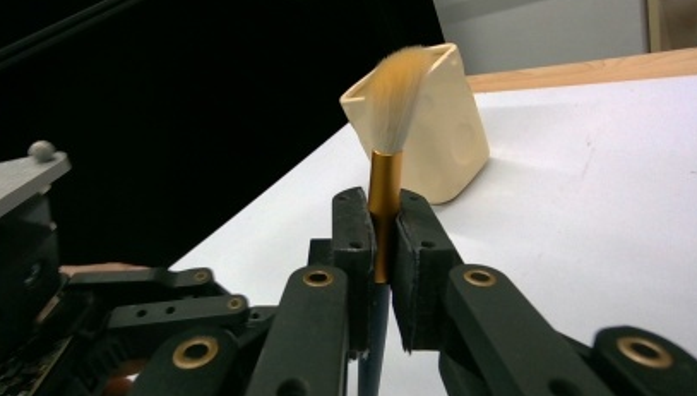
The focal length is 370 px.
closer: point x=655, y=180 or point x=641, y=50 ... Point x=655, y=180
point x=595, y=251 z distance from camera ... 8.6 inches
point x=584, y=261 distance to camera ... 8.5 inches
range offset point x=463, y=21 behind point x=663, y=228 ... 49.1 inches
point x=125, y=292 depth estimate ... 5.7 inches
